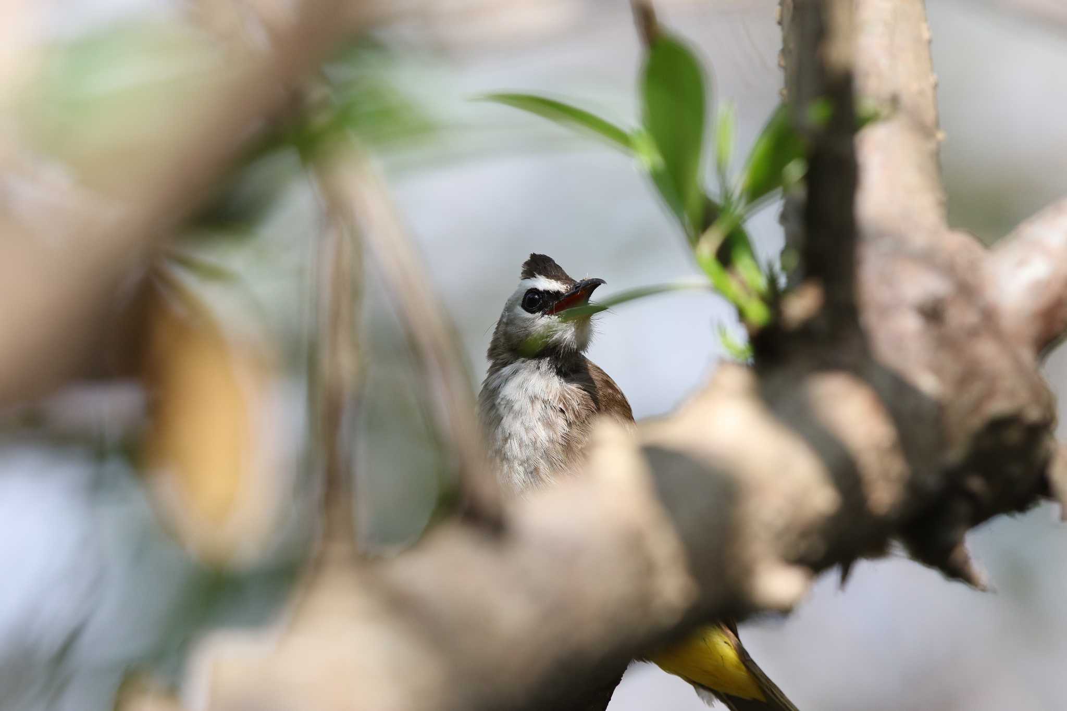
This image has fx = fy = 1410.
Comparing how far point 724,233 and the twig at pixel 337,361 are from the camera, the nearer is the twig at pixel 337,361.
Point 17,294 has a depth from the camera of 36.0 cm.
Along the camera's viewing axis, point 852,381 is 55.8 cm out.
Point 954,419 has a depth from the camera of 57.1 cm.
A string stretched from point 852,381 to the twig at pixel 337,361 would measure 22.0 cm.
